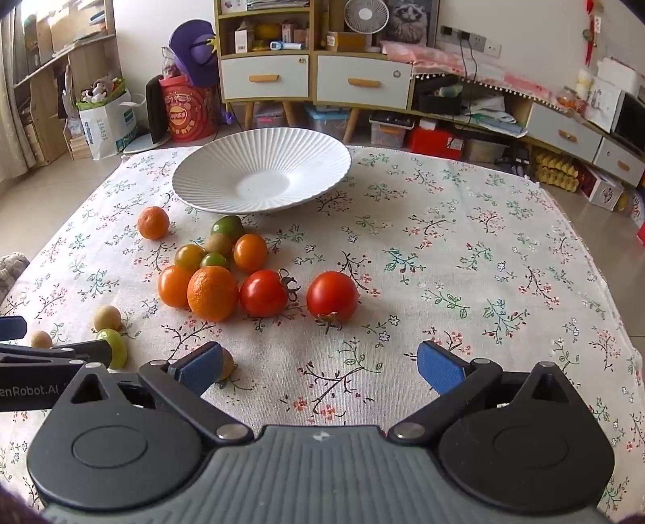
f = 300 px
Q1. If a scanner bar swept this photo starting at its right side, which would it pass over later, the red tomato at (331, 296) or the mandarin at (213, 293)?
A1. the mandarin

Q2. Knock the mandarin at (213, 293) into the red tomato at (331, 296): which way does the red tomato at (331, 296) go on camera, left or right?
A2. right

Q3. One statement says the ribbed white plate at (217, 169) is right of the image centre; another says it is left. Which should be rejected, the first or the second?
A3. the first

